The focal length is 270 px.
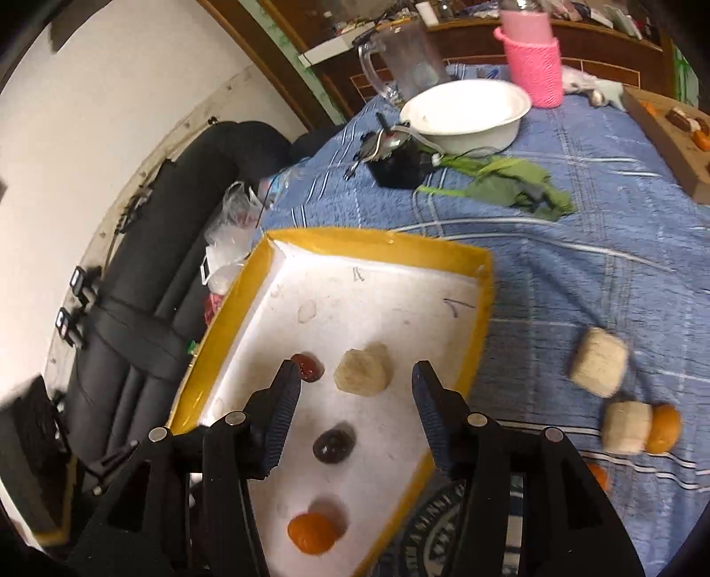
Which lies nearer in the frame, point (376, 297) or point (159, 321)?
point (376, 297)

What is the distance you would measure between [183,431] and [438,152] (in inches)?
15.74

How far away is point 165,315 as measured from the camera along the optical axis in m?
0.767

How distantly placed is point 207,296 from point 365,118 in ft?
2.420

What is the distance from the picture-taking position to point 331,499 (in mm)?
158

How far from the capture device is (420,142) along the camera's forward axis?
234mm

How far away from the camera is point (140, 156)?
751 mm

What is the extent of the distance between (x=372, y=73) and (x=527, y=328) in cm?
39.6

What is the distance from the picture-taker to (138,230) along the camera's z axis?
0.710 m

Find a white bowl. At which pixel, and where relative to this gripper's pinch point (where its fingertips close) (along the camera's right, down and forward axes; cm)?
(466, 116), offset (13.5, -25.2, 12.5)

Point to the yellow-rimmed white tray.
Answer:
[477,302]

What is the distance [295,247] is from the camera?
278mm

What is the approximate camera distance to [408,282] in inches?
8.45

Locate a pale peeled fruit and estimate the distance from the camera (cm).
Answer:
(364, 369), 16.5 cm

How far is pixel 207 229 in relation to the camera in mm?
822

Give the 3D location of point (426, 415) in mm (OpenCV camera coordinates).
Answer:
(27, 43, 90)

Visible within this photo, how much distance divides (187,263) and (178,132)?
24.52 inches

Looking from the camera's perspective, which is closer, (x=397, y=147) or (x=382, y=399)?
(x=382, y=399)

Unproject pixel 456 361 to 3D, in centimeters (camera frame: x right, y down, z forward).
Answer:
(6.9, 4.3, 16.9)

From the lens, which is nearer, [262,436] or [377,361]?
[262,436]
